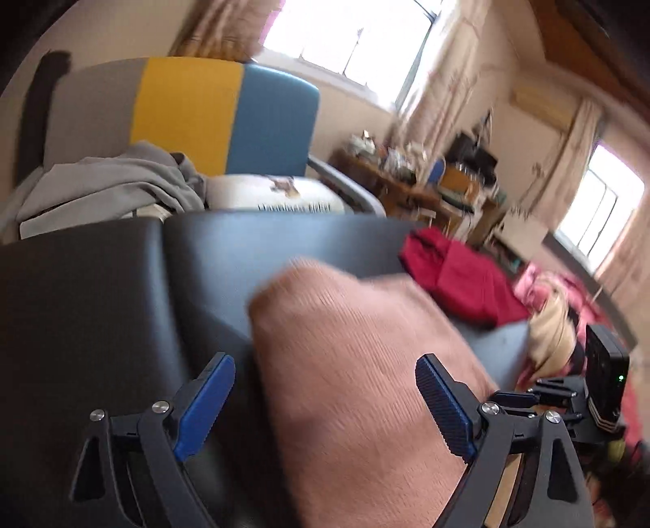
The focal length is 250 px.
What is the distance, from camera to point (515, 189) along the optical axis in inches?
84.31

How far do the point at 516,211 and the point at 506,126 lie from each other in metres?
0.994

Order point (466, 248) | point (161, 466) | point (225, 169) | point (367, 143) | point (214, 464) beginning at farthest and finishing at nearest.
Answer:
point (367, 143) > point (225, 169) > point (466, 248) > point (214, 464) > point (161, 466)

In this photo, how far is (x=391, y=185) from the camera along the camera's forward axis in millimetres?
1220

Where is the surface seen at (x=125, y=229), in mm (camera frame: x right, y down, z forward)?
(-333, -88, 313)

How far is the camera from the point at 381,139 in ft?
5.039

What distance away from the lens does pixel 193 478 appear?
0.135 meters

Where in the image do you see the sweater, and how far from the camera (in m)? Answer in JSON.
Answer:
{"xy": [357, 377], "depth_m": 0.167}

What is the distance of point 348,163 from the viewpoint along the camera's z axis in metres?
1.400

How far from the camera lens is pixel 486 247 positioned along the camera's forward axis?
2.372 meters

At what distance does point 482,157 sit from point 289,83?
88.94 inches

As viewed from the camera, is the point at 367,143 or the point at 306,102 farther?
the point at 367,143

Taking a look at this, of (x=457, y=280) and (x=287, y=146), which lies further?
(x=287, y=146)

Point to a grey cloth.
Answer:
(109, 187)

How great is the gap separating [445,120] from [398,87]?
1.364 ft

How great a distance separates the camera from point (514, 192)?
216.4 cm

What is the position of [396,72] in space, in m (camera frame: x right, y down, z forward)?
(0.499, -1.455, 1.224)

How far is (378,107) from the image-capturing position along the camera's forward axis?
1.349 m

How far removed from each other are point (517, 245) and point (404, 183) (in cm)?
195.2
